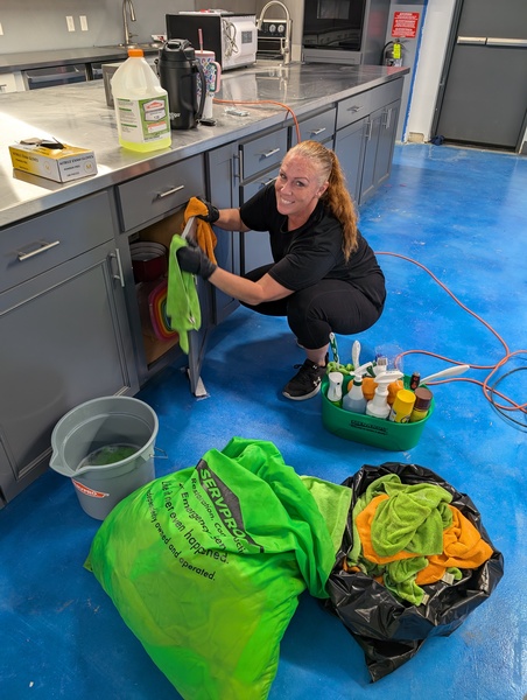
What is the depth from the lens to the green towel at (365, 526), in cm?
137.1
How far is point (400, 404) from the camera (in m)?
1.585
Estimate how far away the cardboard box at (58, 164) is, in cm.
128.1
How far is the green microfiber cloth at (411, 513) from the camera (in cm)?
122.3
